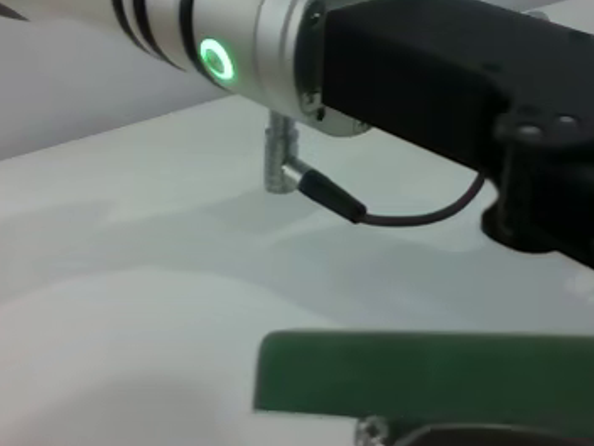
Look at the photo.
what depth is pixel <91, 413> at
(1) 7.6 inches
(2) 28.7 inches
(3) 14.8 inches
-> (3) 14.8 inches
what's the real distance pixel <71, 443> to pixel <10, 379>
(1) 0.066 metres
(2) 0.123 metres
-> (1) 0.066 metres
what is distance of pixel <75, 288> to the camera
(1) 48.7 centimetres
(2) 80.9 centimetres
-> (1) 48.7 centimetres
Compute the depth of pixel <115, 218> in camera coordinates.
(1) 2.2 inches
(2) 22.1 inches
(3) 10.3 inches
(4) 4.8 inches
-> (2) 22.1 inches
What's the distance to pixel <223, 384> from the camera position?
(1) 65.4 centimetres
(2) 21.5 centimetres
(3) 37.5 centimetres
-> (3) 37.5 centimetres
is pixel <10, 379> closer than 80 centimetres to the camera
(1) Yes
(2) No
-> (1) Yes
